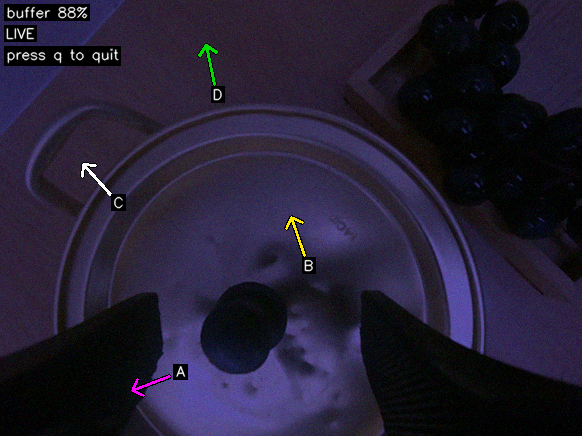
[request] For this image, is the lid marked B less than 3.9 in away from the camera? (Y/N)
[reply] N
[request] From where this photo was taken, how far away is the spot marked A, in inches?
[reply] About 3.8 in
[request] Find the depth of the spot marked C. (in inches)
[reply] About 9.0 in
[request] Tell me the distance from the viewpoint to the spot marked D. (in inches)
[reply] About 8.7 in
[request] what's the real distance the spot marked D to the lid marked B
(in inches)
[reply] About 5.7 in
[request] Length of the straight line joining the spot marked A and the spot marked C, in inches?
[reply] About 7.2 in
